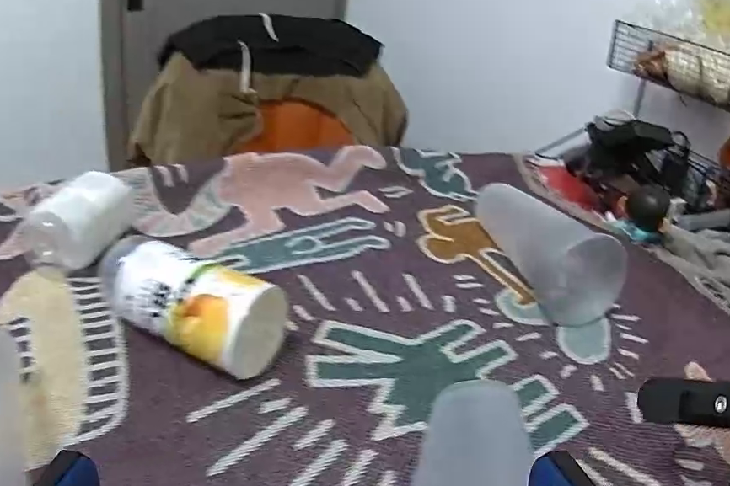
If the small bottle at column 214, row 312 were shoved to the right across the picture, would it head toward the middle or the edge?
The middle.
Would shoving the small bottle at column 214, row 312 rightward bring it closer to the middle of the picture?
Yes.
